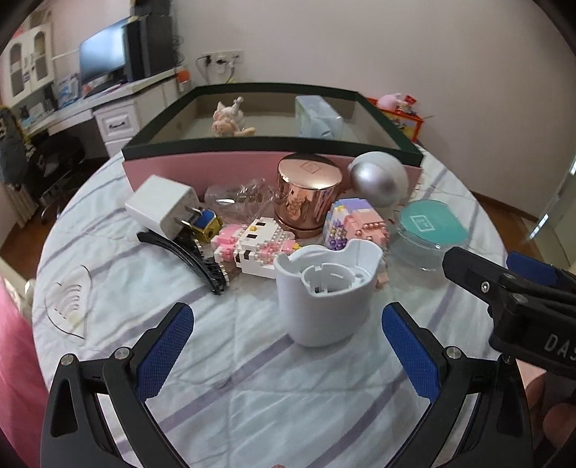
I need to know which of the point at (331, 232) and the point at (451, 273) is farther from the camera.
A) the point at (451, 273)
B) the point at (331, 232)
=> B) the point at (331, 232)
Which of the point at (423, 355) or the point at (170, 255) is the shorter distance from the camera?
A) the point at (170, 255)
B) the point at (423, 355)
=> B) the point at (423, 355)
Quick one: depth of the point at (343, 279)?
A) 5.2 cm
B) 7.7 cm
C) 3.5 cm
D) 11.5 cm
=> D) 11.5 cm
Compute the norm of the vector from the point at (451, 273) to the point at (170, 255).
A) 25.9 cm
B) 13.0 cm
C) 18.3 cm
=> C) 18.3 cm
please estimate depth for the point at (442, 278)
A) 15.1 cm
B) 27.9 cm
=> A) 15.1 cm
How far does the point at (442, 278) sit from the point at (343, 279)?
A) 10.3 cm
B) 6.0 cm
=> A) 10.3 cm
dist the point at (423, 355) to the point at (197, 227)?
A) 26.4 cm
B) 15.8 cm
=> B) 15.8 cm
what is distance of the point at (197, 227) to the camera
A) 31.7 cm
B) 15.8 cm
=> B) 15.8 cm
